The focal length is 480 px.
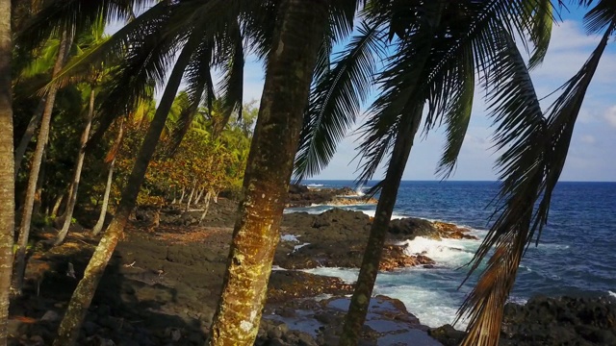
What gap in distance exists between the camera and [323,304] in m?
14.8

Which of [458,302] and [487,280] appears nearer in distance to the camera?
[487,280]

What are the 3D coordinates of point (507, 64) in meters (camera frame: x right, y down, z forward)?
(1.48, -0.80, 3.53)

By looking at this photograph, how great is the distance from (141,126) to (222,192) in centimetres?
3608

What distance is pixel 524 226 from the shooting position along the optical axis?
7.94ft

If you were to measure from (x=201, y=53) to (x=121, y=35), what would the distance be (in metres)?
2.58

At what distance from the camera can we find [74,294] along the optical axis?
5.57 meters

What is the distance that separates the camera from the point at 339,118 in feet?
17.5

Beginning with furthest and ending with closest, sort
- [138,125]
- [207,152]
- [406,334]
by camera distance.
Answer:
[207,152], [138,125], [406,334]

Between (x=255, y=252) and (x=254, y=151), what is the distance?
1.78ft

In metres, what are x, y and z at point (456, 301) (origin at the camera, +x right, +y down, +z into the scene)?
(5.11, 4.41, 16.38)

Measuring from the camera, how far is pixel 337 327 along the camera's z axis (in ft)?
41.2

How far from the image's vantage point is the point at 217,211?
35.9 m

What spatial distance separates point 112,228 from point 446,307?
41.2 ft

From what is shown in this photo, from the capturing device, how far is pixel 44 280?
998 centimetres

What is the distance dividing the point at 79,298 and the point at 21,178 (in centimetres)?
1262

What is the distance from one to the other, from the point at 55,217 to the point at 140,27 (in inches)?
632

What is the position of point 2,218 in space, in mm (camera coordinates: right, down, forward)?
(-2199, 329, 3430)

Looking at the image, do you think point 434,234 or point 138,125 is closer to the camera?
point 138,125

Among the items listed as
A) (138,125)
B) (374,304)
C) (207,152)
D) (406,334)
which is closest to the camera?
(406,334)

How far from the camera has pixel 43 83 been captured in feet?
17.0

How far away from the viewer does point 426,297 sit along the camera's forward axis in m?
17.0

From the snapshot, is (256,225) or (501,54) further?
(501,54)
